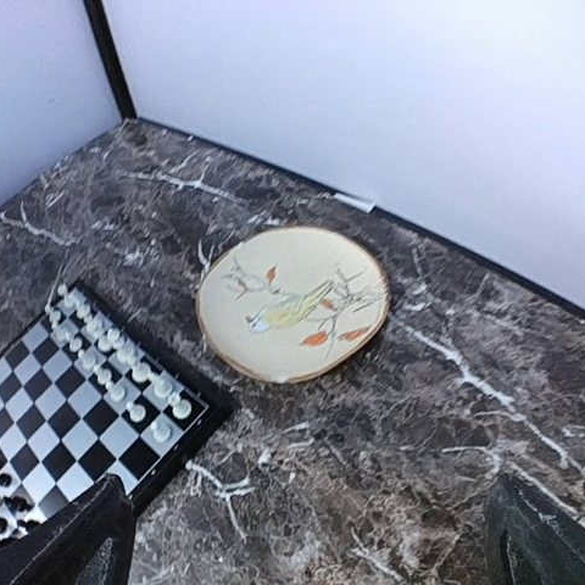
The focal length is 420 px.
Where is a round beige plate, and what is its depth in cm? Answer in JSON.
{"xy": [295, 297], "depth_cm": 44.9}
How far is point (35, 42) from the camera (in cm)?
59.3
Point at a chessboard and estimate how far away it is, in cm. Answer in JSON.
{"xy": [76, 405], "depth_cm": 37.3}
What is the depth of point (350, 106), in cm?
48.4
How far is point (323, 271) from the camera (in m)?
0.469
